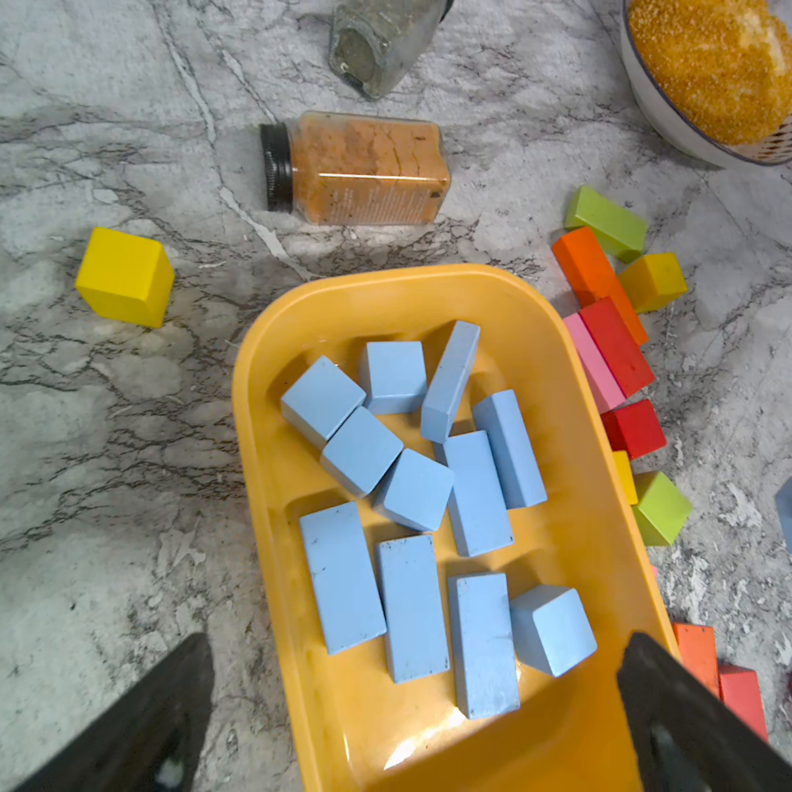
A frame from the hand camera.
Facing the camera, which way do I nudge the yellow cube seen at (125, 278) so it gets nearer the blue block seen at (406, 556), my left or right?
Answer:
left
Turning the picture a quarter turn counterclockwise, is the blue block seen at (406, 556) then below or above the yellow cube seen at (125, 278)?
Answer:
above
